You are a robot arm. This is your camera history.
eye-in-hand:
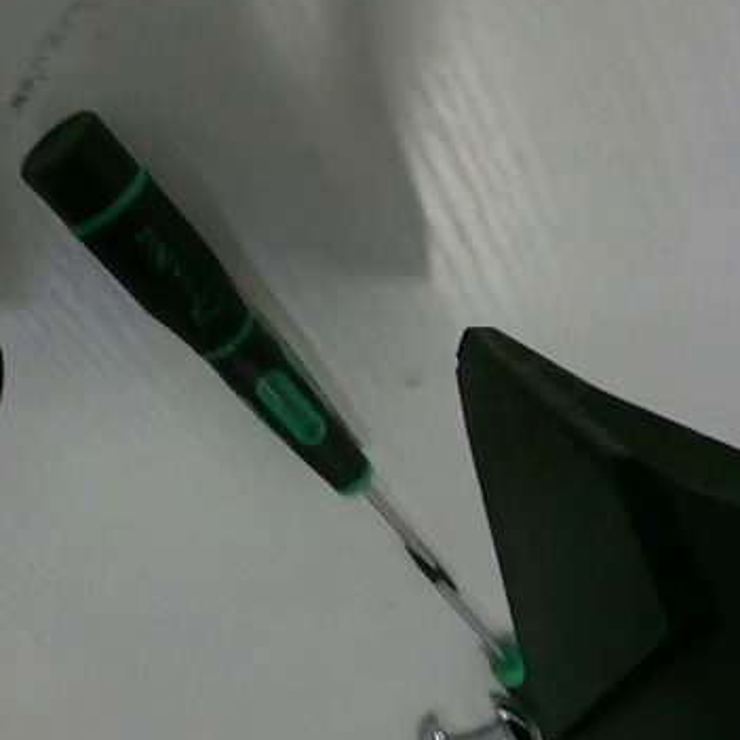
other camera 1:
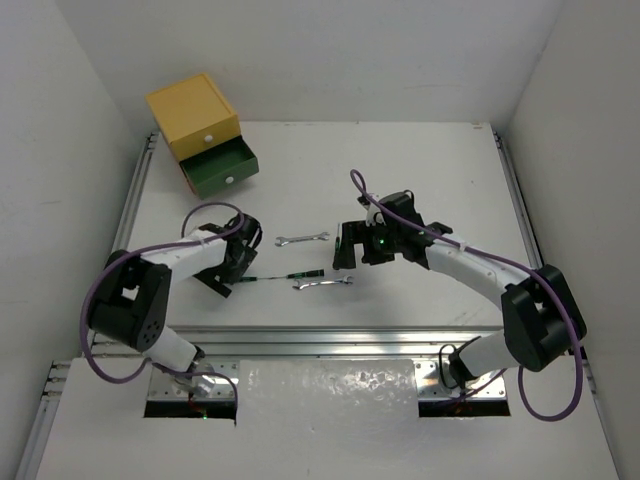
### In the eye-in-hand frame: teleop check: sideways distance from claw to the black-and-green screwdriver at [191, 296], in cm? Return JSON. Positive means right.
{"right_cm": -0.6}

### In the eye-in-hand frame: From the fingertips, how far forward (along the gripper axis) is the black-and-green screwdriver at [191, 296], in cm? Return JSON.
{"answer_cm": 0.5}

